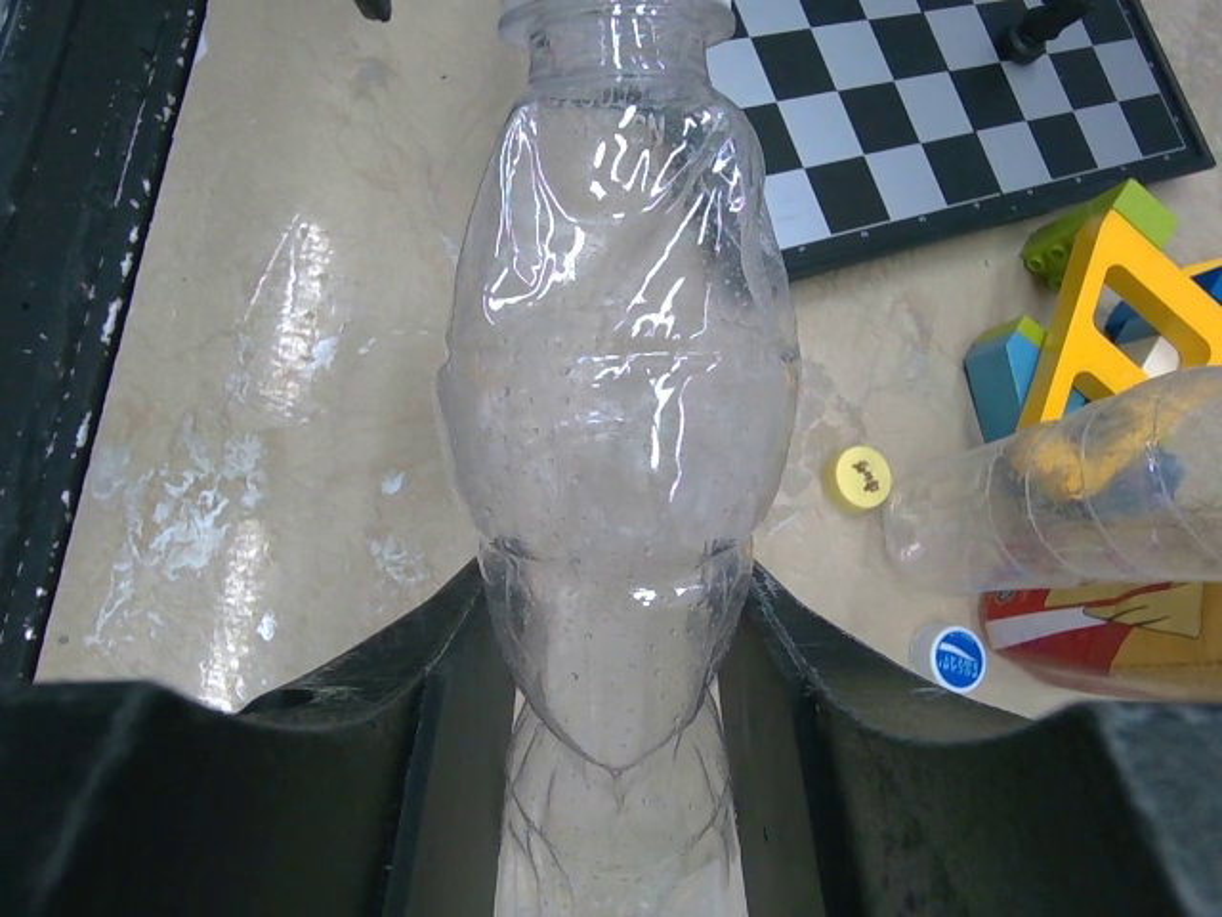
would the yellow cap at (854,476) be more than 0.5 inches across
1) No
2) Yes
2)
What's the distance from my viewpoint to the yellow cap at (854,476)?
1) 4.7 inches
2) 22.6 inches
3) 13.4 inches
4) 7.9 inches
3)
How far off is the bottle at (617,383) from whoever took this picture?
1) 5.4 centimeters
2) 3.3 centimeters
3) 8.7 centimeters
3)
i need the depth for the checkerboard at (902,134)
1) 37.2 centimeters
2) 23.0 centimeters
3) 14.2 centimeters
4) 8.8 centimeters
1)
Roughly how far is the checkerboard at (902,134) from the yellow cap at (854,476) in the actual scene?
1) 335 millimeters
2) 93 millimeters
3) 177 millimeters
3)
